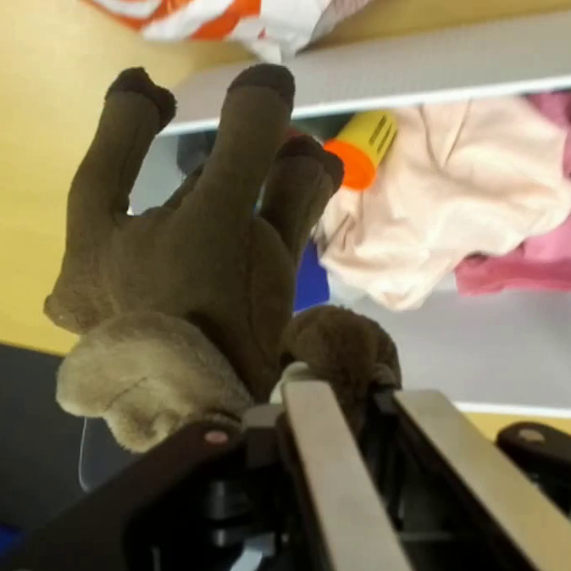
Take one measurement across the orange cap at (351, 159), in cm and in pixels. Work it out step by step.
Physical size ≈ 4.3 cm
Edges: (342, 141), (365, 188)
Size in pixels = √((365 − 342)² + (188 − 141)²) = 52 px
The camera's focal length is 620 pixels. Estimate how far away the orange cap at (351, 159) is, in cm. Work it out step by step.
Distance from the camera = focal length × physical size / size in pixels = 620 × 4.3 / 52 = 51.3 cm
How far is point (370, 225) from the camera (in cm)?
54.3
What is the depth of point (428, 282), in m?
0.583
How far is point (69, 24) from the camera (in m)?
0.612
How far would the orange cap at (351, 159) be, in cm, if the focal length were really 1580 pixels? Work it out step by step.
Distance from the camera = focal length × physical size / size in pixels = 1580 × 4.3 / 52 = 130.7 cm
